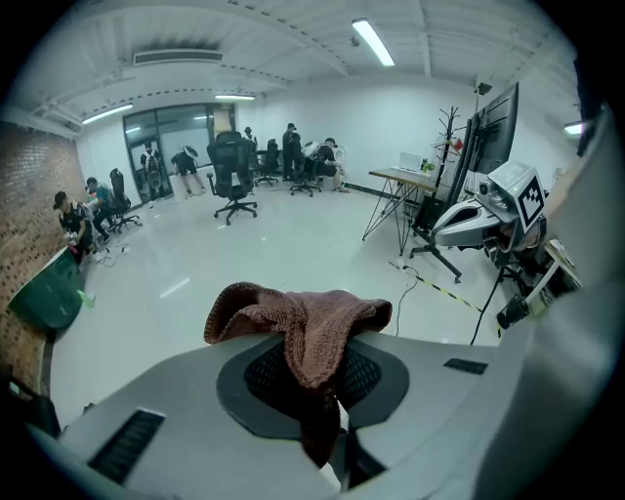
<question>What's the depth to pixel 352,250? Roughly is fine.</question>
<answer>~148 centimetres.</answer>
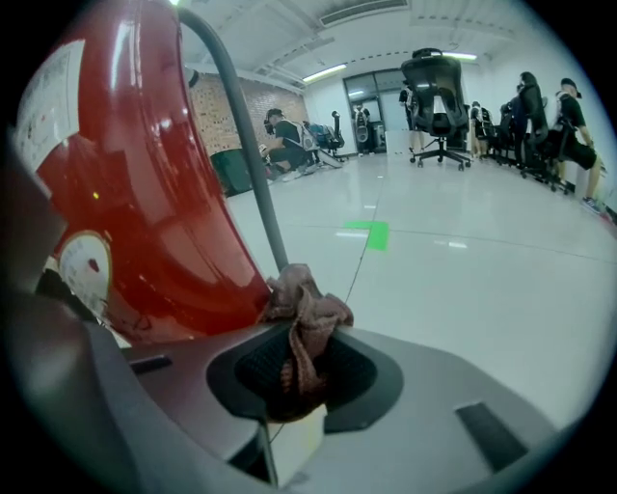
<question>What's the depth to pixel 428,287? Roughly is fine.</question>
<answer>~21 centimetres.</answer>
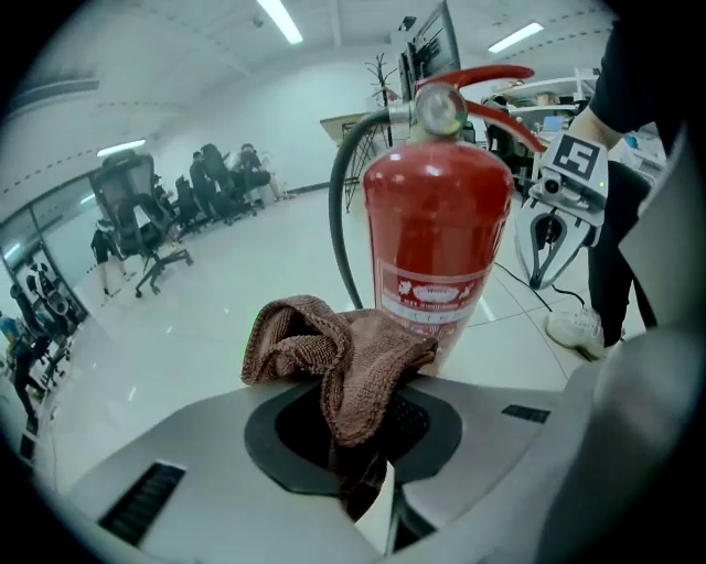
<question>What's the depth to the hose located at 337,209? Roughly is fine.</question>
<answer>~17 centimetres.</answer>
